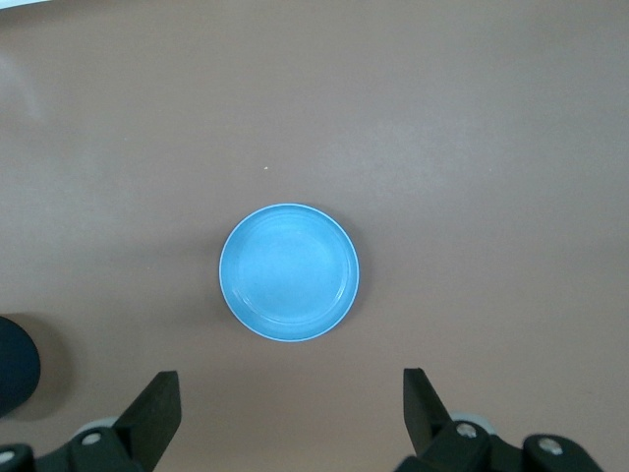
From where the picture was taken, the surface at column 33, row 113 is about 55.6 centimeters away.
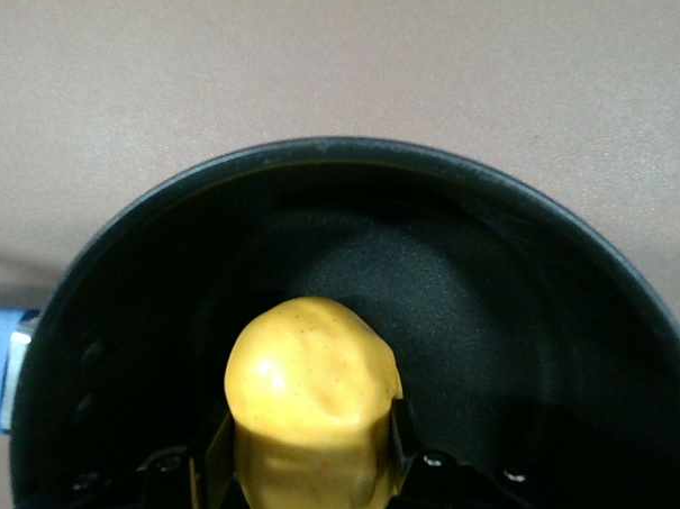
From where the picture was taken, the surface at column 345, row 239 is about 17.4 centimeters away.
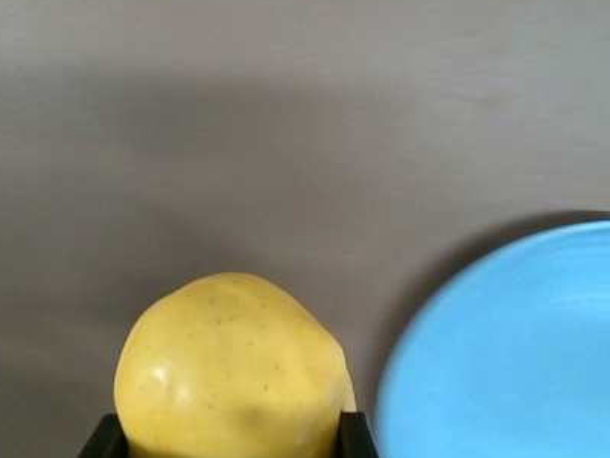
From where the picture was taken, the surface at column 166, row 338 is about 13.6 centimeters away.
